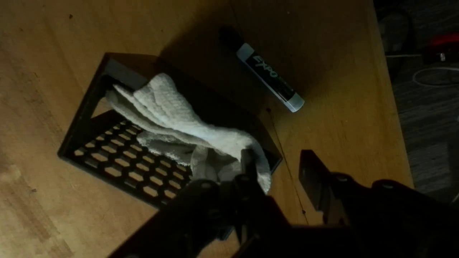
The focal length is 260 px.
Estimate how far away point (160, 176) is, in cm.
22.4
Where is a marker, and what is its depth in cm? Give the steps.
Pixel: (231, 39)
Edges: (221, 28), (300, 108)
Apparent span = sqrt((300 - 221)^2 + (108 - 28)^2) = 112 px
Physical span ≈ 12.1 cm
Distance = focal length * physical span / apparent span = 260 * 12.1 / 112 = 28.1 cm
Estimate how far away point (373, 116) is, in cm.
31.5
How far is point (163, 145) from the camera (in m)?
0.253
